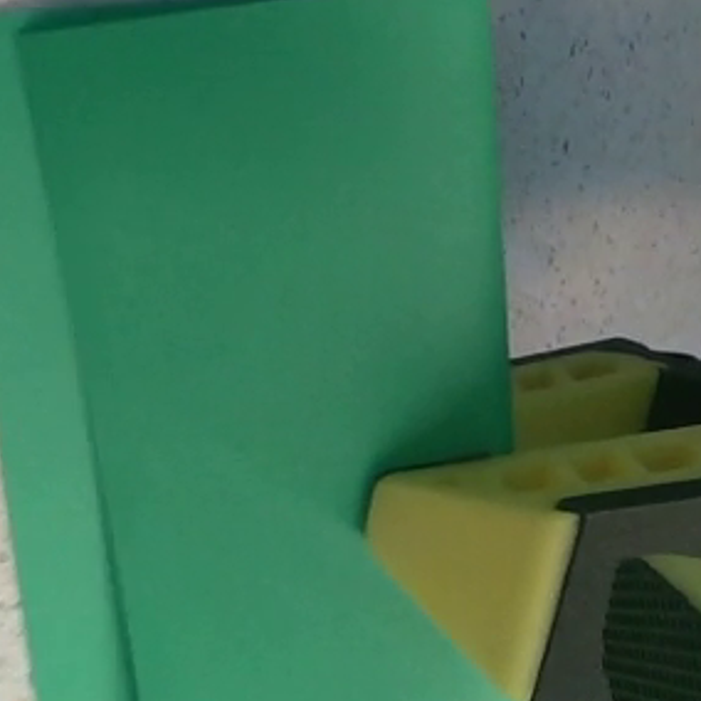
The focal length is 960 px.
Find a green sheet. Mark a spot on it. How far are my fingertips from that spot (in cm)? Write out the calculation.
Where the fingertips would meet: pixel (267, 596), depth: about 9.3 cm
Green sheet: pixel (235, 201), depth: about 15.7 cm
Forward = object depth - fingertip depth = 15.7 - 9.3 = 6.4 cm
Right of the fingertips: about -0.4 cm
Down from the fingertips: about -4.1 cm
Straight-line distance = sqrt(forward^2 + right^2 + down^2) = sqrt(6.4^2 + (-0.4)^2 + (-4.1)^2) = 7.6 cm
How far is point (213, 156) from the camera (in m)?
0.154
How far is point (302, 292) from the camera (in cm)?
16.3
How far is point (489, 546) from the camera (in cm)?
15.9
